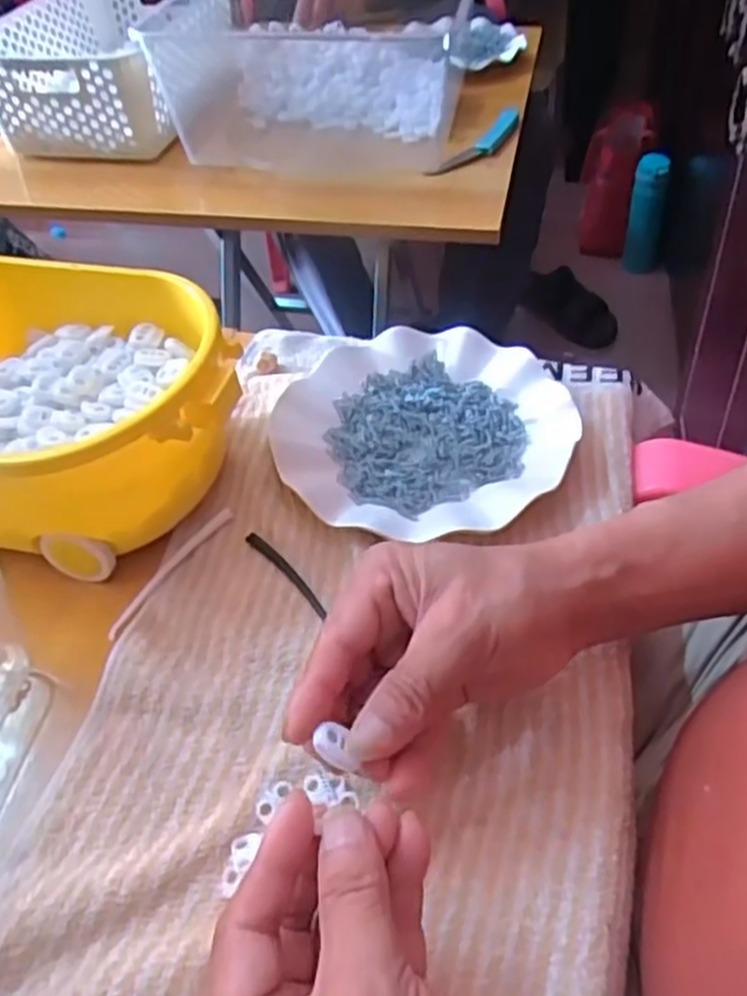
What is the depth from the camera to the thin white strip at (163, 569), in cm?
43.5
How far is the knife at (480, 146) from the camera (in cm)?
83.8
